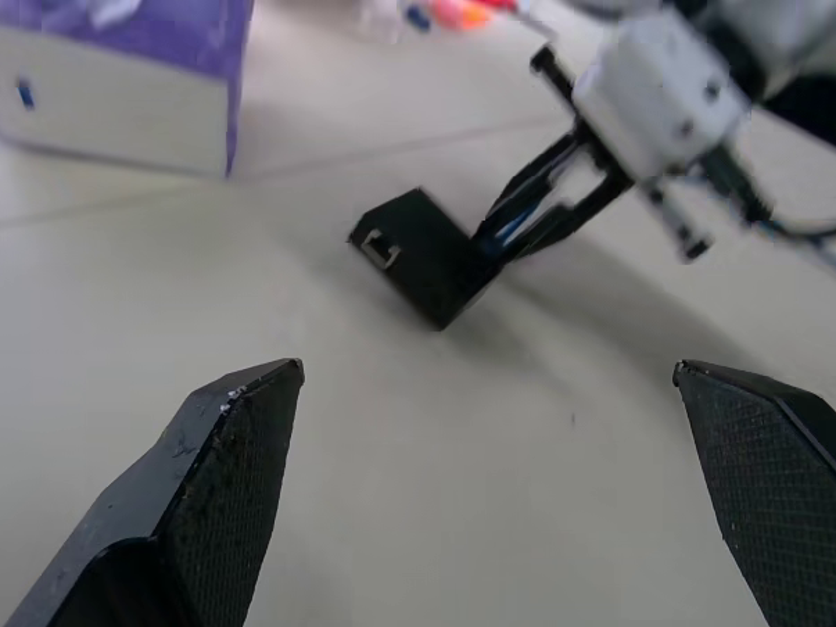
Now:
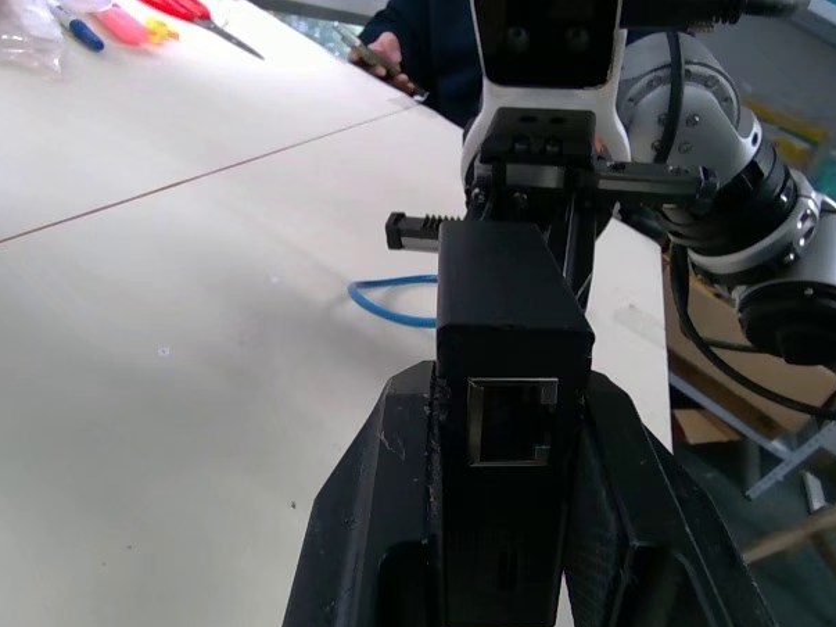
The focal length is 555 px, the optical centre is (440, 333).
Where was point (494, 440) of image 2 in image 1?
moved
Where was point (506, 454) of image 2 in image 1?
moved
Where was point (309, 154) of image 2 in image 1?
hidden
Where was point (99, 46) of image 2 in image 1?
[426, 23]
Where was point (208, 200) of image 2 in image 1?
[508, 147]
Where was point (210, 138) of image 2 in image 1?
[511, 98]
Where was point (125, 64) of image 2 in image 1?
[445, 38]
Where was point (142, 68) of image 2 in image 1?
[457, 42]
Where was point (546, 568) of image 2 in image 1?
on the gripper
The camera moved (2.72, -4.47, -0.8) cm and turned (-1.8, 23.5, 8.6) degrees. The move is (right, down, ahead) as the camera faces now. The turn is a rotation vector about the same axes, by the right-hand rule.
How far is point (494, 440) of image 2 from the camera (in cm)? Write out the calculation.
In image 1: it moved, so can't triangulate
Estimated depth ≈ 7.5 cm
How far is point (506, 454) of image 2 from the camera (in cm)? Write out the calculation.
In image 1: it moved, so can't triangulate
Estimated depth ≈ 7.6 cm
